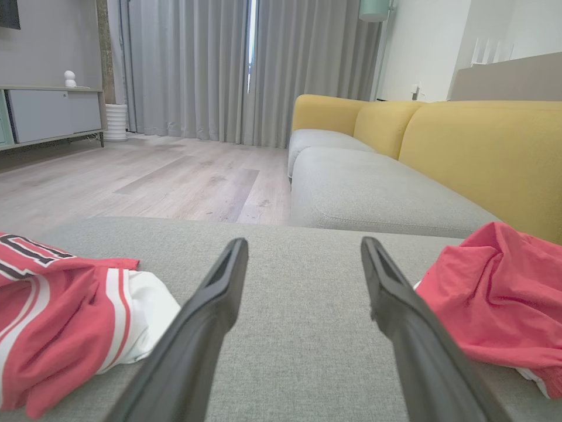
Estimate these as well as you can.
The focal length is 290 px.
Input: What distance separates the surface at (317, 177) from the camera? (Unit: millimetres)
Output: 950 millimetres or so.
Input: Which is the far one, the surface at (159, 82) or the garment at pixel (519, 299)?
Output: I think the surface at (159, 82).
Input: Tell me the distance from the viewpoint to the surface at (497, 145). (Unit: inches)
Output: I'd say 33.7 inches.
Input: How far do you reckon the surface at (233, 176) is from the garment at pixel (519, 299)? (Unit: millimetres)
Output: The distance is about 2059 millimetres.
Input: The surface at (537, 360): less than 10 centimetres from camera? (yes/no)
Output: no
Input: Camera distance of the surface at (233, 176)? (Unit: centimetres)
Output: Estimated at 218.3 centimetres.
